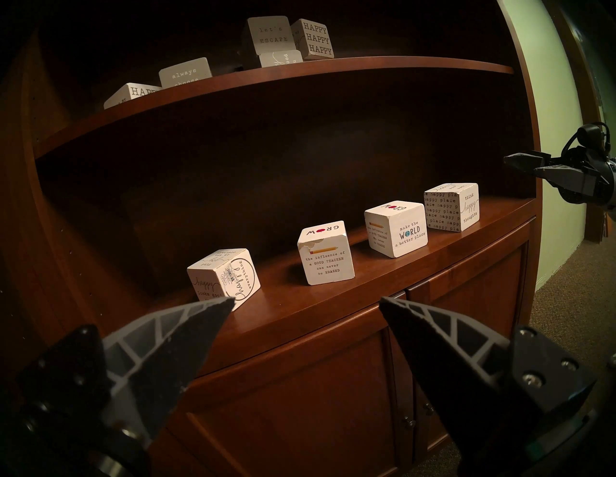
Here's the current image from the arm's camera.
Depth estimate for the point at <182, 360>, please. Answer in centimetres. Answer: About 7.8 centimetres.
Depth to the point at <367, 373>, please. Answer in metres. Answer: About 0.378 metres.
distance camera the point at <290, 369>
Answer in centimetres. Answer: About 32.1 centimetres.
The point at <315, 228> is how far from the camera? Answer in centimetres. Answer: About 40.7 centimetres.
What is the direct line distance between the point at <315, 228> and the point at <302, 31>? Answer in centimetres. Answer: About 37.0 centimetres.
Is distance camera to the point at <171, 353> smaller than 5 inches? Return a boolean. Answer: True
